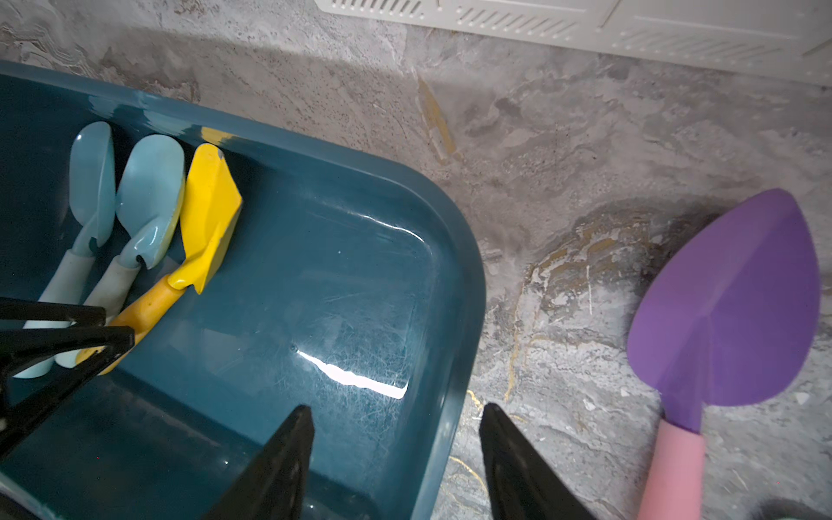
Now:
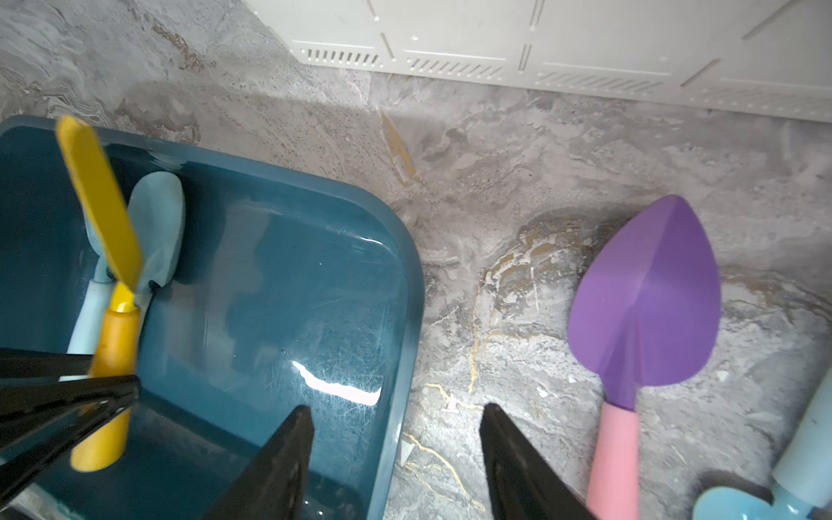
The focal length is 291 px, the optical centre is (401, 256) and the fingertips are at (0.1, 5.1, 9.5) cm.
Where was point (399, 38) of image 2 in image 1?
out of view
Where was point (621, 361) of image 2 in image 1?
[689, 377]
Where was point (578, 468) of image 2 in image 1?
[623, 488]
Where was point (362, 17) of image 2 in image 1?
out of view
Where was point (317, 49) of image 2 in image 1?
out of view
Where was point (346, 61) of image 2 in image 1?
[379, 10]
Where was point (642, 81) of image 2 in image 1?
[756, 46]
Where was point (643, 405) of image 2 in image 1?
[705, 425]
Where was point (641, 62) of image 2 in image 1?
[768, 19]
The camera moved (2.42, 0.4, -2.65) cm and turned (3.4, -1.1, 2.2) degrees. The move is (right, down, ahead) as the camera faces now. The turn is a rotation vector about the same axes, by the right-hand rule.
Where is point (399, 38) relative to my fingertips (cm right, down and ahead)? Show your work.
Same point in image 1: out of view, so can't triangulate
Depth ≈ 17.1 cm
Right of the camera ≈ -0.1 cm
Down from the camera ≈ -12.0 cm
Offset = (right, down, depth) - fingertips = (-0.1, -12.0, 17.1) - (0.1, 5.1, 9.5) = (-0.2, -17.1, 7.6) cm
Would the fingertips close on that exact spot? no
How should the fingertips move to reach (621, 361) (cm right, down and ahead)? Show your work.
Same point in image 1: (689, 377)
Lens distortion: small
Without the rotation = (689, 377) rotated by (-3.4, 1.1, -2.2) degrees = (713, 389)
Parallax in x = 713 - 621 = 92 px
Pixels from centre = 713 - 401 = 312 px
Depth = (focal length × move right - pixels from centre × move ahead) / parallax = (291 × 2.42 - 312 × (-2.65)) / 92 = (704.22 - (-826.8)) / 92 = 1531.02 / 92 = 16.6 cm
Right of the camera ≈ 12.6 cm
Down from the camera ≈ 5.6 cm
Offset = (right, down, depth) - fingertips = (12.6, 5.6, 16.6) - (0.1, 5.1, 9.5) = (12.5, 0.5, 7.1) cm
Would the fingertips close on that exact spot? no
